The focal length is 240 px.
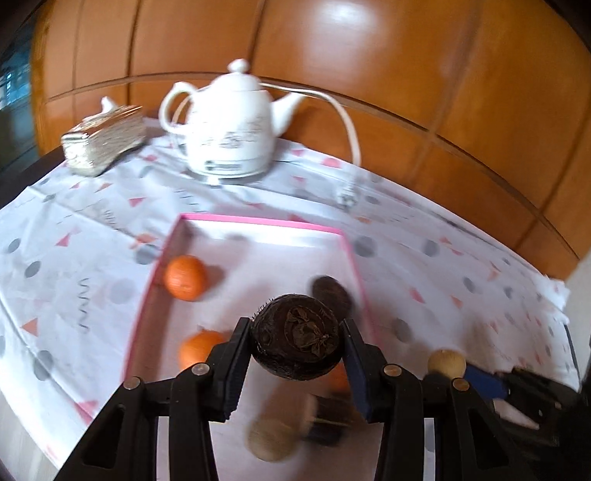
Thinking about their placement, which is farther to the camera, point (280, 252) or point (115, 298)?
point (280, 252)

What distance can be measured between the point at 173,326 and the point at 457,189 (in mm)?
558

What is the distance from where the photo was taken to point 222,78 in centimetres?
28.8

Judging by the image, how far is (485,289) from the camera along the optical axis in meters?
0.326

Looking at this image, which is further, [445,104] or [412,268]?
[445,104]

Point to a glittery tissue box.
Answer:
(103, 139)

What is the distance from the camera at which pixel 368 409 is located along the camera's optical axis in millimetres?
60

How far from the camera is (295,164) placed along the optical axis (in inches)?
17.87

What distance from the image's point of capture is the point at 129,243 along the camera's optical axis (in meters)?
0.228

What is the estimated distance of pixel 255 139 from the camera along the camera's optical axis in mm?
326

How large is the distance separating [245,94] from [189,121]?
0.312 ft

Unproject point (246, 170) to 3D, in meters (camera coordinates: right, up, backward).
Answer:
(-0.077, 0.110, -0.359)

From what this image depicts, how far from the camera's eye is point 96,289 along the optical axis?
6.88 inches

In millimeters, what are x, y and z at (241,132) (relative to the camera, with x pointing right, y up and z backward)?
(-76, 155, -309)

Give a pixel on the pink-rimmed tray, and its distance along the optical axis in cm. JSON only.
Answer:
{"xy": [258, 222], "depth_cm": 25.8}

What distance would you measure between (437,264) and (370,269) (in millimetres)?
148

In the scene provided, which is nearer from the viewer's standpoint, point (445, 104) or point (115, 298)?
point (115, 298)

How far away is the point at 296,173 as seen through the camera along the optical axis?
0.424 m

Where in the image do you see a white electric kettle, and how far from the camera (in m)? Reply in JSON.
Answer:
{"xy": [231, 133], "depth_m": 0.305}

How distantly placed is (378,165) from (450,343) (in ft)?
1.192
